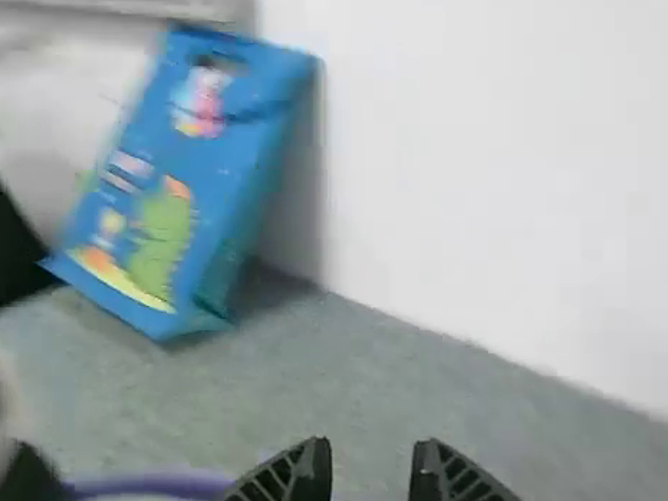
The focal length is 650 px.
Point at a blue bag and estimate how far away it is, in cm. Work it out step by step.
Position in the image: (180, 180)
Endpoints: (121, 319), (271, 43)
Size in the image = sqrt((271 - 121)**2 + (319 - 43)**2) = 314 px
Real size ~ 26.0 cm
Depth = focal length * real size / size in the image = 650 * 26.0 / 314 = 53.8 cm
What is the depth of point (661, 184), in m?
0.395
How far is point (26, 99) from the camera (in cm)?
87.1
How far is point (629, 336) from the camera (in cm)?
44.9
